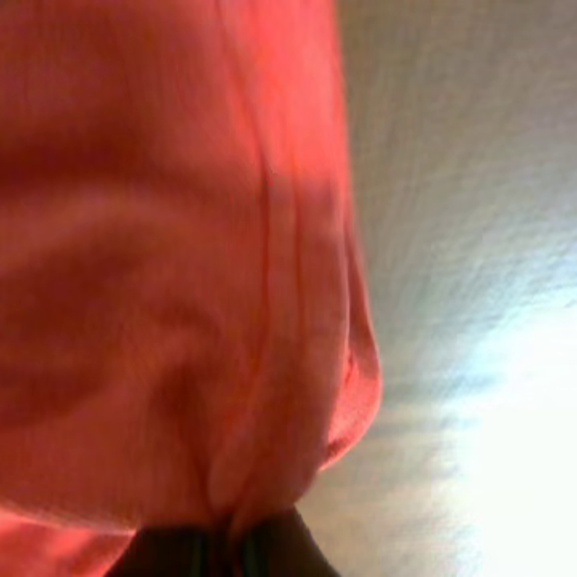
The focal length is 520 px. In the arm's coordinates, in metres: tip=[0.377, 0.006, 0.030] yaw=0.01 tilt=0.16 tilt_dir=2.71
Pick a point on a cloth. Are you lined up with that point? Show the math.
Cloth: at (39, 271)
Spot straight below the gripper: (244, 368)
Gap right in the picture ≈ -0.045 m
Gap up in the picture ≈ 0.028 m
Picture right, in the arm's axes = (cos(yaw), sin(yaw)) = (cos(0.01), sin(0.01)) = (1.000, 0.010)
Picture up, in the arm's axes = (-sin(yaw), cos(yaw)) = (-0.010, 1.000)
Move = gap right × picture right + gap up × picture up = -0.045 × (1.000, 0.010) + 0.028 × (-0.010, 1.000) = (-0.045, 0.028) m
Target = tip + move = (0.377, 0.006) + (-0.045, 0.028) = (0.332, 0.034) m
Distance to move = √((-0.045)² + 0.028²) = 0.053 m
Lined up (within 0.02 m)? 0.053 ≥ 0.02, so no
